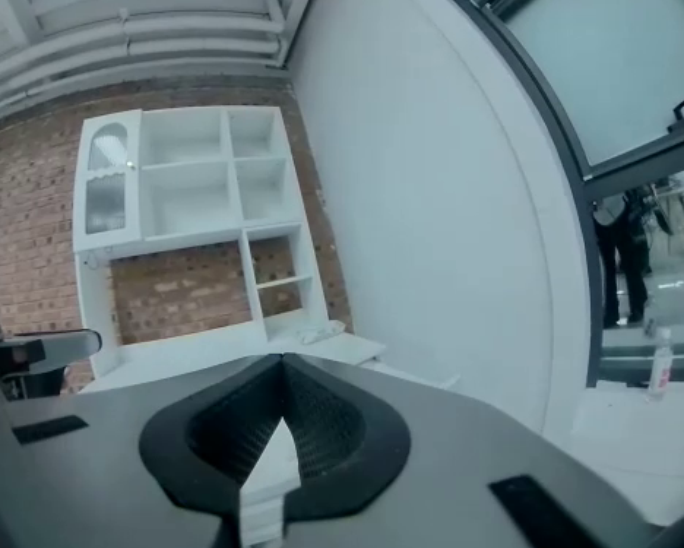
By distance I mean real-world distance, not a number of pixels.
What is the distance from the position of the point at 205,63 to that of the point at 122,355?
184.1cm

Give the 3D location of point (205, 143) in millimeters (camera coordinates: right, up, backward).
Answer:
(-713, 695, -897)

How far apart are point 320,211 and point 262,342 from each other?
0.843 m

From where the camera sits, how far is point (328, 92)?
1.004m

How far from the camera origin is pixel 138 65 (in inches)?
22.80

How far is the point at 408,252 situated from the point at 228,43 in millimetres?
1564

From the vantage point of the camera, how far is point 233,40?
76.9 cm

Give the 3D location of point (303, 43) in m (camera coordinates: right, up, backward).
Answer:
(-0.176, 1.558, -1.006)

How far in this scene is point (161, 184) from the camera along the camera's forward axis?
28.90 inches

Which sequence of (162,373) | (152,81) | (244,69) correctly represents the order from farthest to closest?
(244,69)
(152,81)
(162,373)

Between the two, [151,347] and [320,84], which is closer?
[151,347]

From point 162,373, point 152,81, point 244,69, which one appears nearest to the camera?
point 162,373

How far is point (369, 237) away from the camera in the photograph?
1078 mm

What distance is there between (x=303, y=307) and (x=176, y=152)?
3.520 ft

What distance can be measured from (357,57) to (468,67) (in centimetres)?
58.6

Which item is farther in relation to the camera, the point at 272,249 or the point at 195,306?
the point at 272,249

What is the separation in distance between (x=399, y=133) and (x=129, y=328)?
1488 mm

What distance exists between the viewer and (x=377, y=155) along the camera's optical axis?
2.920 ft

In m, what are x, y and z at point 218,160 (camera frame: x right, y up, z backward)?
(-0.511, 0.481, -0.752)

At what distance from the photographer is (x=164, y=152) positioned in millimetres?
785

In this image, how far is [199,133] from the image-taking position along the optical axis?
0.840m

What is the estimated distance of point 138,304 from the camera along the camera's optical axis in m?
0.774
